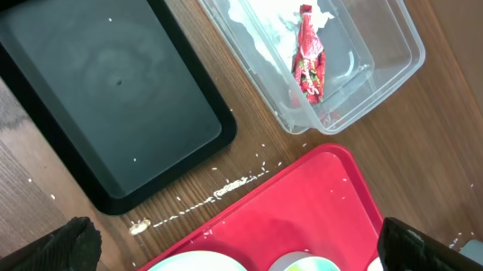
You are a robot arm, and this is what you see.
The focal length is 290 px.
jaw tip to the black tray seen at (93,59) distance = 32.9 cm
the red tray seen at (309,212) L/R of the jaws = right
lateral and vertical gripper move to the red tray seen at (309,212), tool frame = right by 10.6 cm, then down by 23.2 cm
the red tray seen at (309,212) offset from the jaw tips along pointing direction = 26.6 cm
